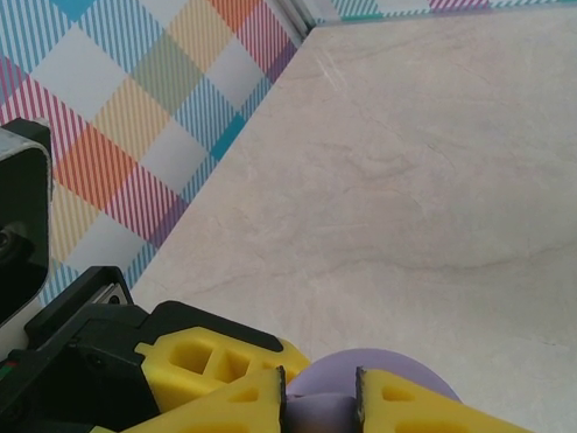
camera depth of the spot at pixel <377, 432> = 65 mm
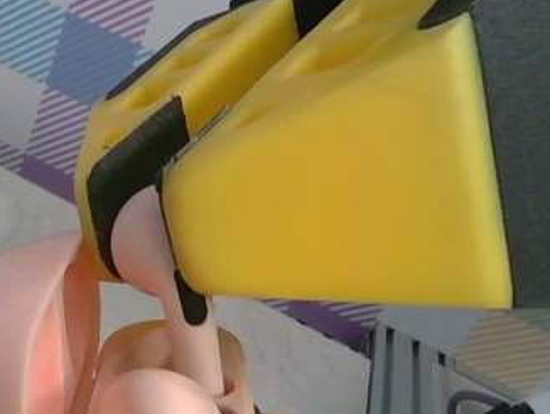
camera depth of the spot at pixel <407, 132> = 75 mm
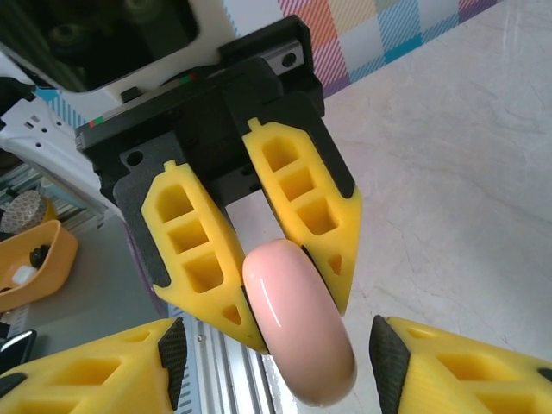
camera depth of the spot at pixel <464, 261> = 397 mm
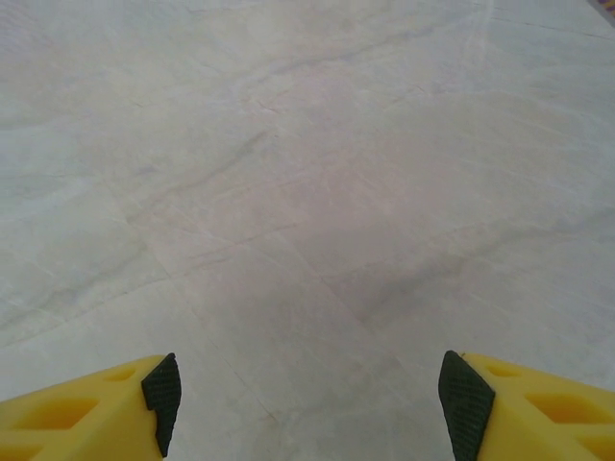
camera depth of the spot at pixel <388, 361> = 160 mm
